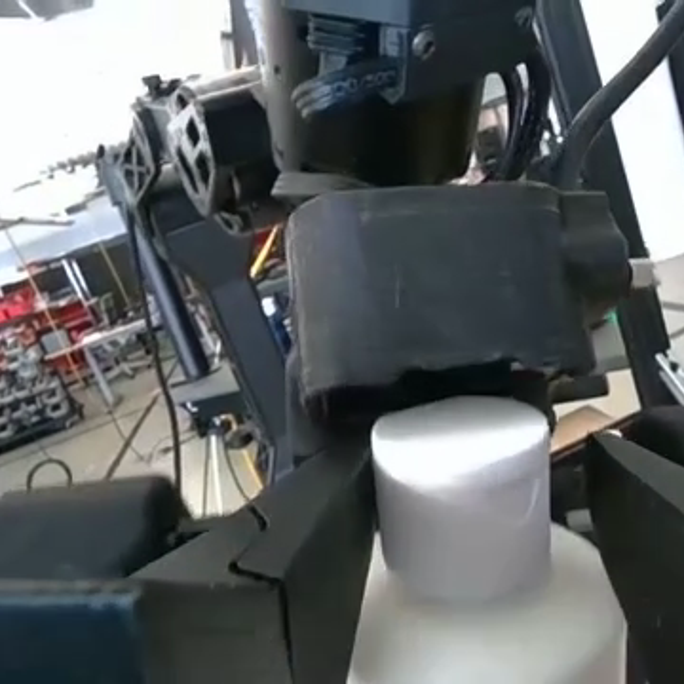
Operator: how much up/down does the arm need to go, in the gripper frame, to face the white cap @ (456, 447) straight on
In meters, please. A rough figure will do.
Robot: 0.01 metres up relative to the gripper axis.
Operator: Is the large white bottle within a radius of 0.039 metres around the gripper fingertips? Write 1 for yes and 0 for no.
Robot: 1
